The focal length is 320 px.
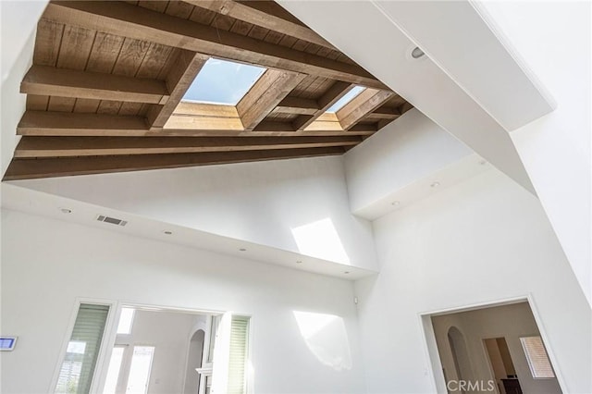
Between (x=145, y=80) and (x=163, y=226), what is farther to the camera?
(x=163, y=226)

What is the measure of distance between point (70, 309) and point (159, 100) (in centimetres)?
297

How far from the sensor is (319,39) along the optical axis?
2715 mm

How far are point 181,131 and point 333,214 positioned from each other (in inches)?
143

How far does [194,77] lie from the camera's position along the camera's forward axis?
8.74ft

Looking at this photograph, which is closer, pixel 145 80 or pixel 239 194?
pixel 145 80

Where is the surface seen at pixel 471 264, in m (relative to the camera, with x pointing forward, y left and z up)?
(5.23, -2.84, -1.10)

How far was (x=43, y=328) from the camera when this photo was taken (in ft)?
12.3

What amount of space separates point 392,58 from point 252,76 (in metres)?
2.04

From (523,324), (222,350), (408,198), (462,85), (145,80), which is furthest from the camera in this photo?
(523,324)

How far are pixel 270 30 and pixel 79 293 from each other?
12.8 feet

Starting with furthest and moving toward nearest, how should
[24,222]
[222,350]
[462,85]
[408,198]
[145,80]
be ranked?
[408,198], [222,350], [24,222], [145,80], [462,85]

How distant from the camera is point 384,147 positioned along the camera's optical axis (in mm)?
6324

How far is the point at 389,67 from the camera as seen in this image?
5.90 feet

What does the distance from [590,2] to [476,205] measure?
3878 mm

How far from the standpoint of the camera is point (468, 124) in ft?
7.23

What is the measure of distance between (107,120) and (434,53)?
2.93 metres

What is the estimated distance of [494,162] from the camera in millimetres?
2678

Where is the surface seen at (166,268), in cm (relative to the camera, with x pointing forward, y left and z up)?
(483, 195, -108)

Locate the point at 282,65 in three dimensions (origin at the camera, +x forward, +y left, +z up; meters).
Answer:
(2.92, 0.12, 1.19)

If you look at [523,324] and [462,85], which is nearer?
[462,85]

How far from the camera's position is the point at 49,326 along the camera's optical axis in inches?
149

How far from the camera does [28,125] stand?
2688 millimetres
